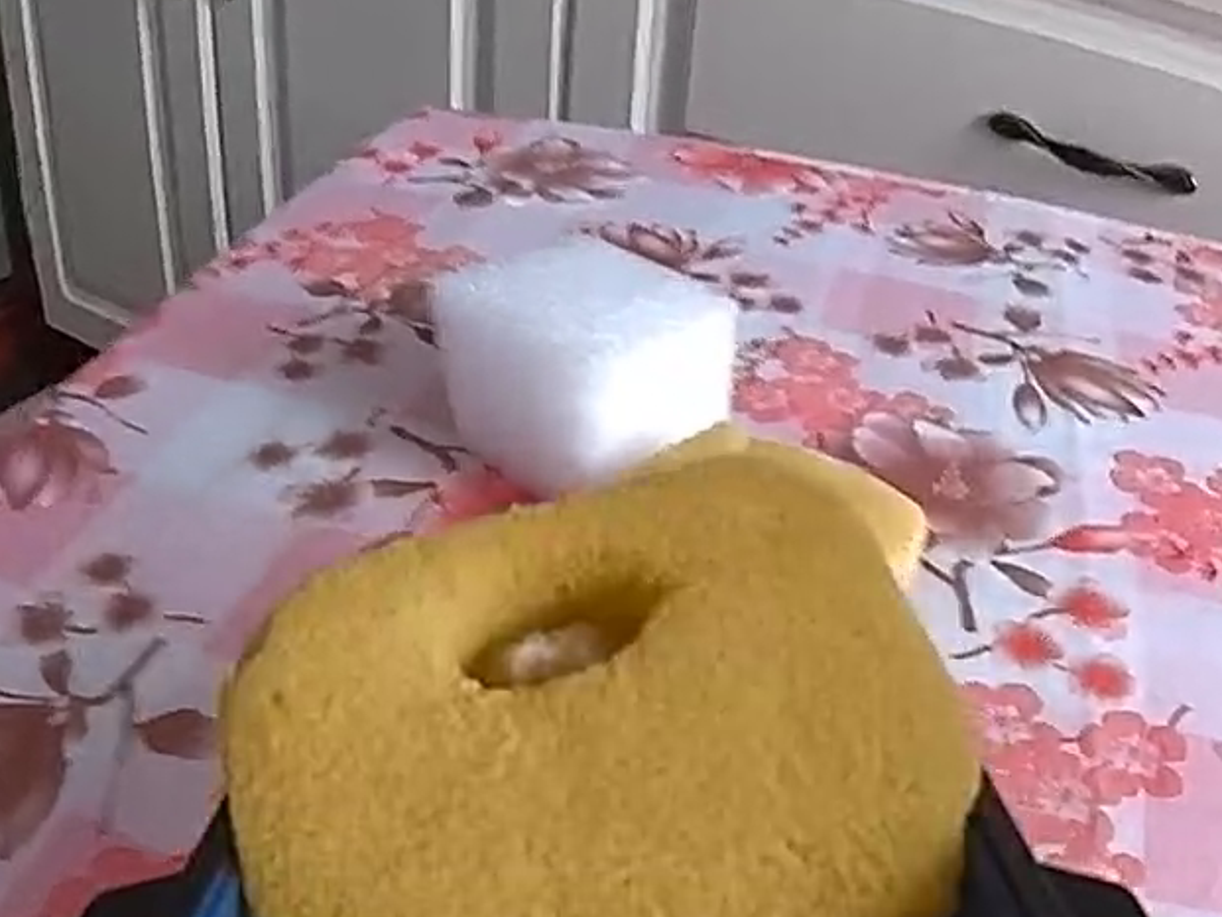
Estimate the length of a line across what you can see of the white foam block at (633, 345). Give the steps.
Physical size ≈ 8.4 cm
Edges: (448, 399), (737, 315)
Size in pixels = √((737 − 448)² + (399 − 315)²) = 301 px
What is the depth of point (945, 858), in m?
0.098
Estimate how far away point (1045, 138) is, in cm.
65.5
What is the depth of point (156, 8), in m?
1.012
